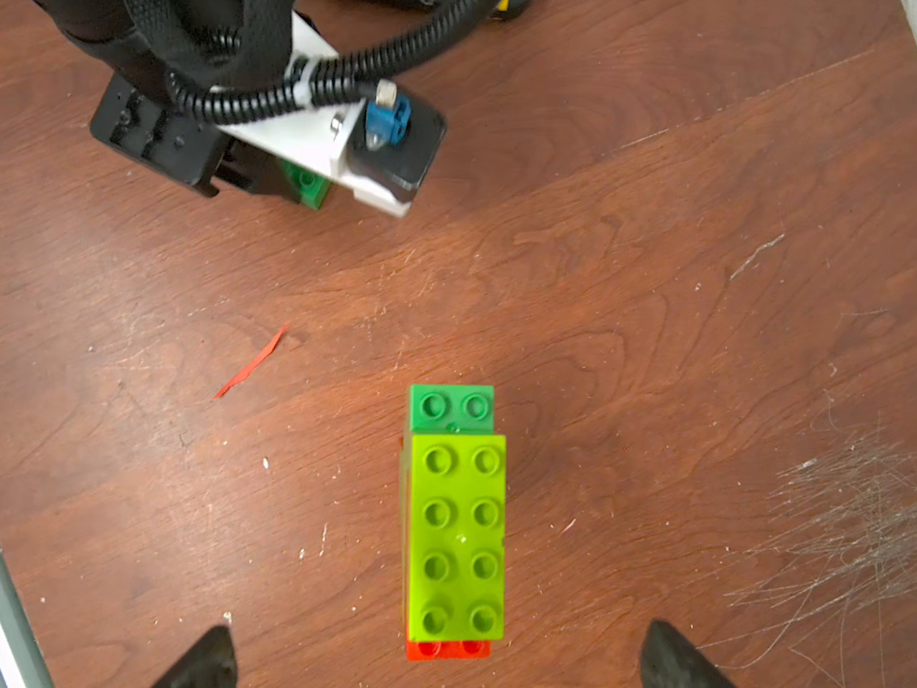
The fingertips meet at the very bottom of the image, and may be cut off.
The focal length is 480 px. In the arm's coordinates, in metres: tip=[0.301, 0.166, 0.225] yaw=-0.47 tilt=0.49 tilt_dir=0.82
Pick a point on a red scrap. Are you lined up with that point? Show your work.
Red scrap: pixel (267, 352)
Going straight down, the gripper lands at: (416, 545)
Offset right in the picture ≈ -0.080 m
Offset up in the picture ≈ 0.066 m
Picture right, in the arm's axes = (cos(yaw), sin(yaw)) = (cos(-0.47), sin(-0.47)) = (0.892, -0.453)
Picture up, in the arm's axes = (-sin(yaw), cos(yaw)) = (0.453, 0.892)
Move = offset right × picture right + offset up × picture up = -0.080 × (0.892, -0.453) + 0.066 × (0.453, 0.892) = (-0.041, 0.095) m
Target = tip + move = (0.301, 0.166) + (-0.041, 0.095) = (0.260, 0.261) m
Distance to move = √((-0.041)² + 0.095²) = 0.103 m
Lined up (within 0.02 m)? 0.103 ≥ 0.02, so no
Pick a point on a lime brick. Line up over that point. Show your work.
Lime brick: pixel (453, 558)
Going straight down, the gripper lands at: (416, 545)
Offset right in the picture ≈ 0.012 m
Offset up in the picture ≈ -0.004 m
Picture right, in the arm's axes = (cos(yaw), sin(yaw)) = (cos(-0.47), sin(-0.47)) = (0.892, -0.453)
Picture up, in the arm's axes = (-sin(yaw), cos(yaw)) = (0.453, 0.892)
Move = offset right × picture right + offset up × picture up = 0.012 × (0.892, -0.453) + (-0.004) × (0.453, 0.892) = (0.009, -0.009) m
Target = tip + move = (0.301, 0.166) + (0.009, -0.009) = (0.310, 0.157) m
Distance to move = √(0.009² + (-0.009)²) = 0.013 m
Lined up before moving (within 0.02 m)? 0.013 < 0.02, so yes
